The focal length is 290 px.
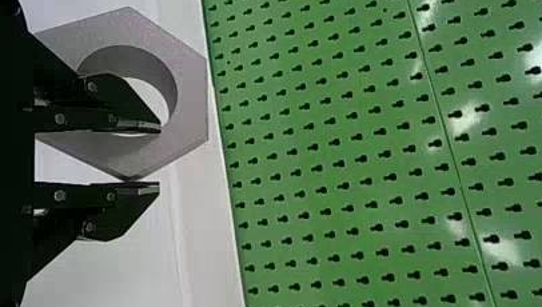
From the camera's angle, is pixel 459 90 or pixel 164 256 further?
pixel 459 90

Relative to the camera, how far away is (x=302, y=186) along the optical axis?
66.8 centimetres

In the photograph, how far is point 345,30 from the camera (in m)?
0.69

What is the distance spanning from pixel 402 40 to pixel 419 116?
180mm

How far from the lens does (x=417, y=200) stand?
58.7cm

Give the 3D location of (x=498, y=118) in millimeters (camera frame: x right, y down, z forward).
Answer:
(453, -70, 561)

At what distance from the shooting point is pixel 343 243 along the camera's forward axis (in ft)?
2.03

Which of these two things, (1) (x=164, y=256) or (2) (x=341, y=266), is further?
(2) (x=341, y=266)

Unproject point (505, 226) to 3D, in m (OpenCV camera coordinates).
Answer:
(0.444, 0.138, 0.532)

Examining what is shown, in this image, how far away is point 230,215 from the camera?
27.68 inches

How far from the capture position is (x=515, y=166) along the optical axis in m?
0.54

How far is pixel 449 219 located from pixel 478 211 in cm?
5.6

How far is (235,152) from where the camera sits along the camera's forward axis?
28.95 inches

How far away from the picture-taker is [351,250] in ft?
2.01

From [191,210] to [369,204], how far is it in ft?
1.22

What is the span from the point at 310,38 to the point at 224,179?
41.0 cm

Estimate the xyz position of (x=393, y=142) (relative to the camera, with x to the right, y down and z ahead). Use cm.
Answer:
(26.4, -2.4, 61.8)

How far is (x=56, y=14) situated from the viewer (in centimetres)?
39.0

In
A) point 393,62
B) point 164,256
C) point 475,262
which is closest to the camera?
point 164,256

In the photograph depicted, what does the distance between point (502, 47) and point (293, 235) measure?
1.936ft

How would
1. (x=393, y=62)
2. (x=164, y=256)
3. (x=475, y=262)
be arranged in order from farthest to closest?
(x=393, y=62), (x=475, y=262), (x=164, y=256)

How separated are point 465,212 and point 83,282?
0.65m
